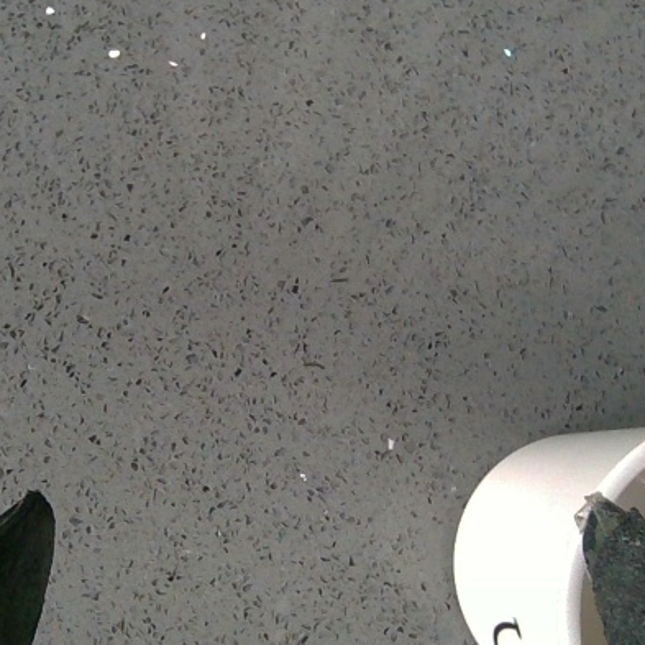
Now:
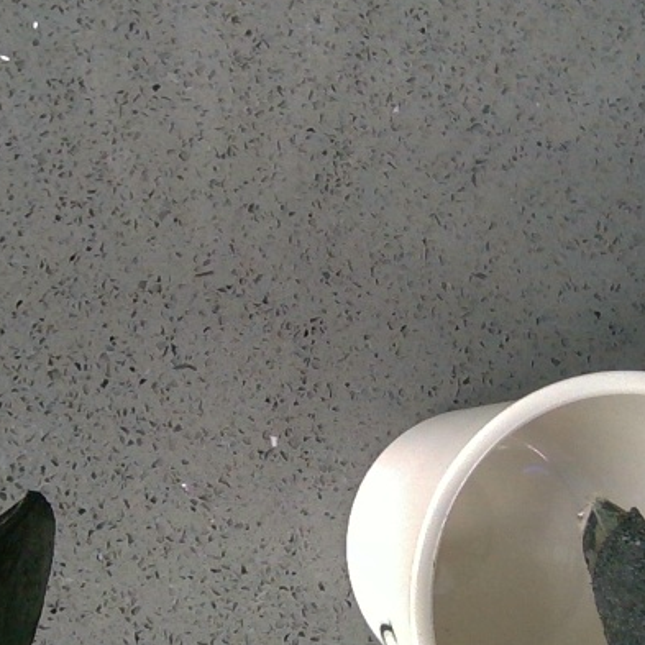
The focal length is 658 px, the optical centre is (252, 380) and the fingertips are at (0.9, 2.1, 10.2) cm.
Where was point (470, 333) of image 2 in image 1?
[586, 363]
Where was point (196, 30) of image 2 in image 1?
[350, 53]
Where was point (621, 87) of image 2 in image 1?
out of view
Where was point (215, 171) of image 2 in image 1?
[358, 185]
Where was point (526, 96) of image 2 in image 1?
out of view
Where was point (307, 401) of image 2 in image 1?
[426, 409]
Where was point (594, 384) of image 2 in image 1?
out of view
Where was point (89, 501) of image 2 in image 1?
[213, 480]
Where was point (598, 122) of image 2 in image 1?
out of view
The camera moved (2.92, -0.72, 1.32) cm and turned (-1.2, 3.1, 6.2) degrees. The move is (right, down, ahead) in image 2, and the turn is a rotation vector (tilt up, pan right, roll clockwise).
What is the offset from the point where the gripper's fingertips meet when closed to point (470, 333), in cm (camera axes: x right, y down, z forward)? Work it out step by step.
Match in image 1: (586, 363)
Lens distortion: small
With the camera's turn undone = (586, 363) rotated by (1.2, -3.1, -6.2) degrees = (538, 317)
Parallax in x = 538 - 470 = 68 px
Pixels from centre = 538 - 252 = 286 px
Depth = (focal length · move right - pixels from centre · move ahead) / parallax = (658 · 2.92 - 286 · 1.32) / 68 = (1921.36 - 377.52) / 68 = 1543.84 / 68 = 22.7 cm
Right of the camera = (x - centre x) · depth / focal length = (470 - 252) · 22.7 / 658 = 7.5 cm
Down from the camera = (y - centre y) · depth / focal length = (333 - 380) · 22.7 / 658 = -1.6 cm
Offset = (right, down, depth) - fingertips = (7.5, -1.6, 22.7) - (0.9, 2.1, 10.2) = (6.6, -3.7, 12.5) cm
Is that point where the fingertips would close? no
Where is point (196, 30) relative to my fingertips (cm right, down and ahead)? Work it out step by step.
Match in image 1: (350, 53)
Lens distortion: small
With the camera's turn undone = (350, 53) rotated by (1.2, -3.1, -6.2) degrees = (278, 31)
Parallax in x = 278 - 196 = 82 px
Pixels from centre = 278 - 252 = 26 px
Depth = (focal length · move right - pixels from centre · move ahead) / parallax = (658 · 2.92 - 26 · 1.32) / 82 = (1921.36 - 34.32) / 82 = 1887.04 / 82 = 23.0 cm
Right of the camera ≈ -2.0 cm
Down from the camera ≈ -12.4 cm
Offset = (right, down, depth) - fingertips = (-2.0, -12.4, 23.0) - (0.9, 2.1, 10.2) = (-2.9, -14.5, 12.8) cm
Is that point where the fingertips would close? no
